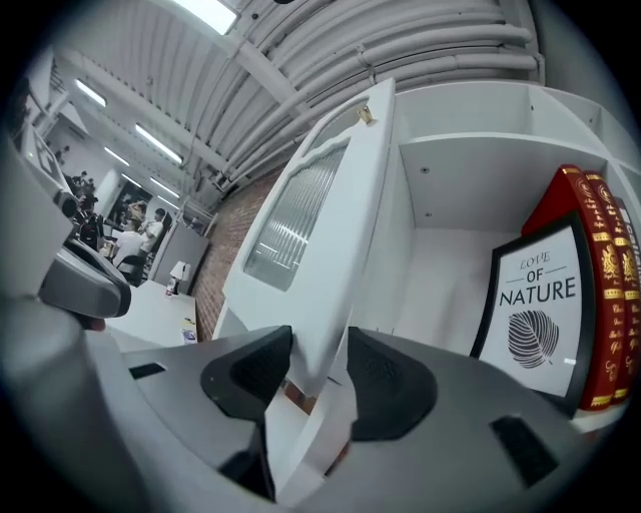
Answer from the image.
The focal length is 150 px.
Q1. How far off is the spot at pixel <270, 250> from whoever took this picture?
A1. Its depth is about 8.2 inches.

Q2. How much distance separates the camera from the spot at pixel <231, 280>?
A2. Estimated at 10.3 inches.

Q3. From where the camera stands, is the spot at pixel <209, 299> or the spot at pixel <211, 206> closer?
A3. the spot at pixel <209, 299>

